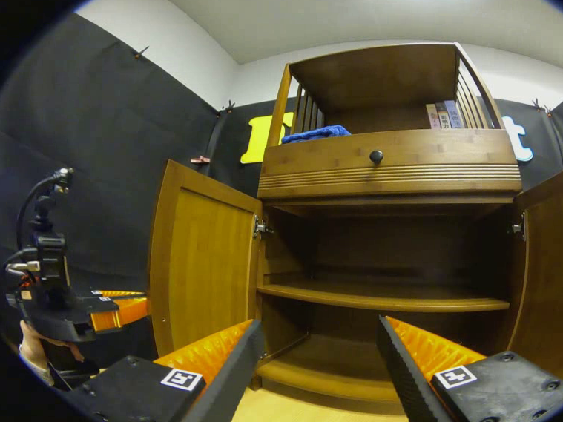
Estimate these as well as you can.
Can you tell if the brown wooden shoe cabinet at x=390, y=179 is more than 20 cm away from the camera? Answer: Yes
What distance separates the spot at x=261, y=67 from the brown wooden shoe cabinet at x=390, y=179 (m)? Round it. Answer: About 2.42 m.
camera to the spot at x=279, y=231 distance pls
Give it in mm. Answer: 627 mm, roughly.
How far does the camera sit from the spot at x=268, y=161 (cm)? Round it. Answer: The camera is 57 cm from the spot at x=268, y=161.
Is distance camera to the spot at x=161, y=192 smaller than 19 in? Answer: Yes
